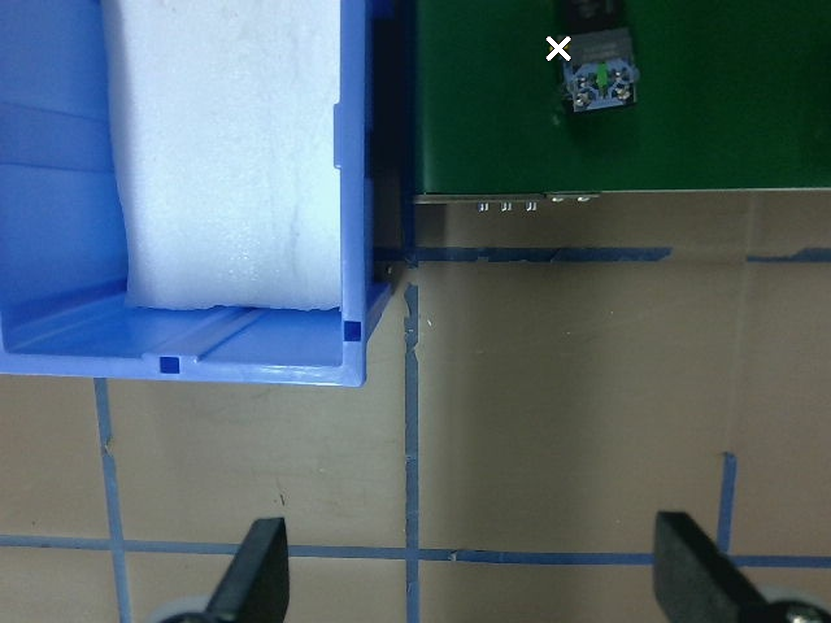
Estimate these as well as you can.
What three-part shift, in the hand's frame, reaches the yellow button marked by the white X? Go 62 mm to the right, 181 mm up and 188 mm forward.
